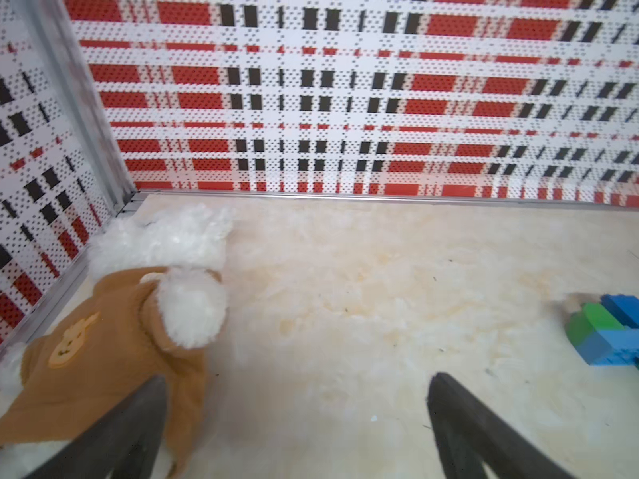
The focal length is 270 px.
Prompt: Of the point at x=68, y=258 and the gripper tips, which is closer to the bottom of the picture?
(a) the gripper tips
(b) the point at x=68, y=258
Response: (a)

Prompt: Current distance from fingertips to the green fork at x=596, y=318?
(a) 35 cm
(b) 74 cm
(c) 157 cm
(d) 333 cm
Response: (a)

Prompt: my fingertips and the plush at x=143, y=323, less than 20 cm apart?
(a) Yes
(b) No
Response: (a)

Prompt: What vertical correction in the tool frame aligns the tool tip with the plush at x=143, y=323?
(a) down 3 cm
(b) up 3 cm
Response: (a)

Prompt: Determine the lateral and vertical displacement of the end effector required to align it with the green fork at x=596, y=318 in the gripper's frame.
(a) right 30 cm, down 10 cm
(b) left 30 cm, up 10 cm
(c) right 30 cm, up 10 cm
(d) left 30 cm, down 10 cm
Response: (a)

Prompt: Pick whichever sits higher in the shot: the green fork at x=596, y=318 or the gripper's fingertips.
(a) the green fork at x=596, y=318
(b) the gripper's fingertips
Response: (a)

